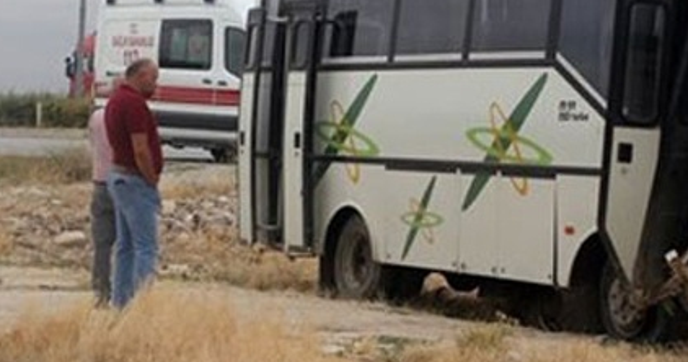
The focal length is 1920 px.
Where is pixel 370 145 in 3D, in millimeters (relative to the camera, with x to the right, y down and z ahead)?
(250, -326, 17827)

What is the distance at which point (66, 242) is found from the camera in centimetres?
2468

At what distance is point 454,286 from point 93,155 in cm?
420

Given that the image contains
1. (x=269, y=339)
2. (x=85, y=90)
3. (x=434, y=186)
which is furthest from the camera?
(x=85, y=90)

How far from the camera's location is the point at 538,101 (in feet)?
49.9

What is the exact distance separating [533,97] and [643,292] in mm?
2102

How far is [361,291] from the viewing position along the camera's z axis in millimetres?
18444

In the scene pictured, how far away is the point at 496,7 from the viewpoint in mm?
16072

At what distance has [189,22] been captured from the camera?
32.8 metres

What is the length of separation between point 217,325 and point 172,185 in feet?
55.9

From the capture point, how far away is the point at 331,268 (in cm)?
1878

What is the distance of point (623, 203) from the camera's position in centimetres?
1402

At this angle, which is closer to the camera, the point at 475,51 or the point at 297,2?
the point at 475,51

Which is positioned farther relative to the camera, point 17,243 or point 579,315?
point 17,243

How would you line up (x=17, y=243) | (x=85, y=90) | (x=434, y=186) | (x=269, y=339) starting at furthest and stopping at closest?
(x=85, y=90) > (x=17, y=243) > (x=434, y=186) > (x=269, y=339)

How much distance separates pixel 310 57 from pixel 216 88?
550 inches

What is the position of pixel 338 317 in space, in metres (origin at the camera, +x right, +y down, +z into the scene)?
(-0.05, 1.11, 15.59)

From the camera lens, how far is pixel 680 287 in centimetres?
1371

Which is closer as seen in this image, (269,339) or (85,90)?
(269,339)

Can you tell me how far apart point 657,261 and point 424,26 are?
13.4 feet

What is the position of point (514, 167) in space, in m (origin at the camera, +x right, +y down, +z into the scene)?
(1.39, -0.11, 15.65)

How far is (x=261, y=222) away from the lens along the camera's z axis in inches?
768

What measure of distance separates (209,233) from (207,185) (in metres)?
3.82
